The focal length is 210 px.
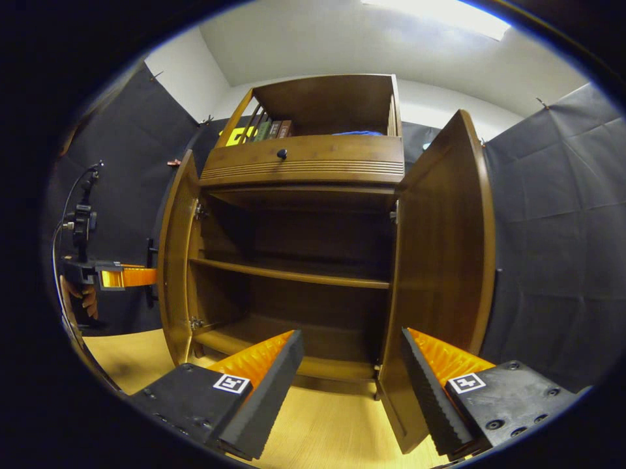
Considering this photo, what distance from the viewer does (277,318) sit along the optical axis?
0.79 meters

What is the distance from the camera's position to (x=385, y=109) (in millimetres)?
736

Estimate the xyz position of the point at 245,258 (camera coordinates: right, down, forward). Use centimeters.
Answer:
(-28.0, 10.8, 82.5)

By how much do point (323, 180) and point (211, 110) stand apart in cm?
156.7

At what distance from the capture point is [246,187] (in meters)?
0.53

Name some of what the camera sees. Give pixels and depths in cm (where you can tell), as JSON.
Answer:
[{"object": "shelf", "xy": [291, 277], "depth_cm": 44.6}, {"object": "knob", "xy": [282, 154], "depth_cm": 48.0}, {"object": "wooden floor", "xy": [324, 430]}]

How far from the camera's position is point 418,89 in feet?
5.14

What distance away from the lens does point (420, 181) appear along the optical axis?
0.26m

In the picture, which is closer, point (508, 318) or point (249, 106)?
point (508, 318)

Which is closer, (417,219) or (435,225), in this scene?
(435,225)

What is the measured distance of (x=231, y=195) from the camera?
2.003 ft

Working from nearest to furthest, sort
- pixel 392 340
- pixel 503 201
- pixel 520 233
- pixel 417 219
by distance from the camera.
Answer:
pixel 417 219 < pixel 392 340 < pixel 520 233 < pixel 503 201

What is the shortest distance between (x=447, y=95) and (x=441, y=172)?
2.51 m

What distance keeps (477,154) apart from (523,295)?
92.5 cm

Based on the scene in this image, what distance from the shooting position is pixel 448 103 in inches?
56.98

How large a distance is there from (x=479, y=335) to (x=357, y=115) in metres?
1.03

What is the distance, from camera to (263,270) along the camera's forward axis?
0.47 m

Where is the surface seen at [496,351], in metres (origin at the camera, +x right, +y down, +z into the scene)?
(0.846, 0.655, 0.552)
